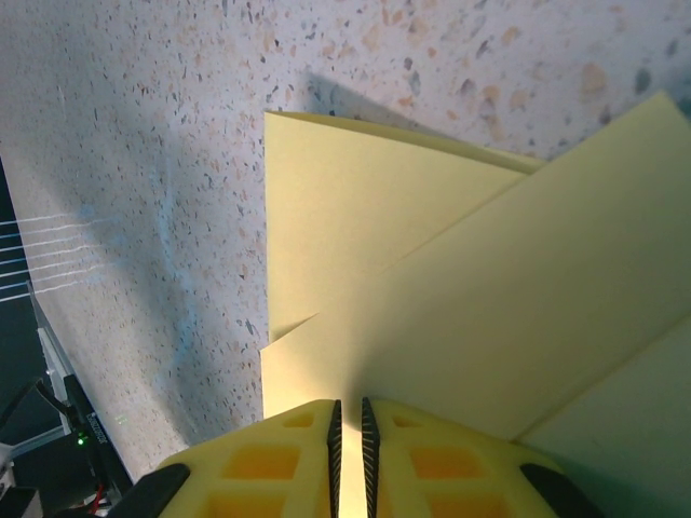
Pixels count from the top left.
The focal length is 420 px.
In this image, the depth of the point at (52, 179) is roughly 30 cm.
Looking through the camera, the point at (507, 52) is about 6 cm away.
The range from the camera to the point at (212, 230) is 13 cm.
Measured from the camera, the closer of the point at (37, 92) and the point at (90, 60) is the point at (90, 60).
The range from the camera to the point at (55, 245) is 36 cm.
